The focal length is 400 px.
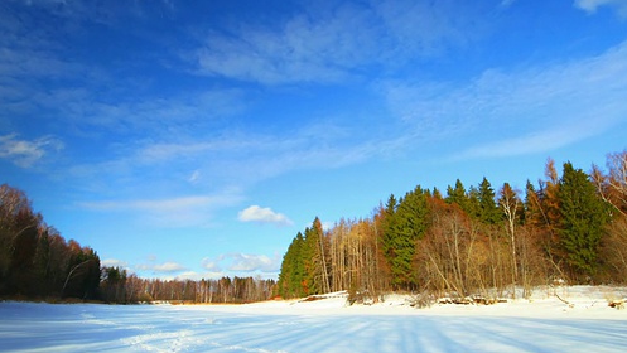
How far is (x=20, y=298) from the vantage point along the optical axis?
38401mm

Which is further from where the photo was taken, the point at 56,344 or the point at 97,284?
the point at 97,284

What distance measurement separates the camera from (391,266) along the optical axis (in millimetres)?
45707

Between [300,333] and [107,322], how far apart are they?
393 inches

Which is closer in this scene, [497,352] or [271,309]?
[497,352]

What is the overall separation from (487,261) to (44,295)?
4645 cm

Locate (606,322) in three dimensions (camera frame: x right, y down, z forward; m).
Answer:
(10.13, 5.04, 13.89)

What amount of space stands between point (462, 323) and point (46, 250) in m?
49.0

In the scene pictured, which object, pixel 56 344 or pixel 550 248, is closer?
pixel 56 344

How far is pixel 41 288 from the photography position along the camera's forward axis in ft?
146

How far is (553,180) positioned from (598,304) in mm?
24866

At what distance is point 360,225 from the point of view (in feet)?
196

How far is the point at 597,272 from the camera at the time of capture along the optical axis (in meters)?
30.3

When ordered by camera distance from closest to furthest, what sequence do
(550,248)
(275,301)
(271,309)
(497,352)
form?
(497,352)
(550,248)
(271,309)
(275,301)

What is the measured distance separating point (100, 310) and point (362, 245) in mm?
34523

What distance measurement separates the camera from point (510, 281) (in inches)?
1266

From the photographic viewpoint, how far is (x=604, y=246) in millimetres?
28889

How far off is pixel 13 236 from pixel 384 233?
3757cm

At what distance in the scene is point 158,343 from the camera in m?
9.60

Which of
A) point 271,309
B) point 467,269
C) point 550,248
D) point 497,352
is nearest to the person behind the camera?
point 497,352

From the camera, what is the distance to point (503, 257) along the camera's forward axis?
31984mm

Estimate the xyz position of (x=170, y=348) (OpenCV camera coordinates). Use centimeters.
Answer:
(-303, 368, 869)

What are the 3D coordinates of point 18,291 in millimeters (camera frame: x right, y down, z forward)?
(-28394, 11133, 39411)
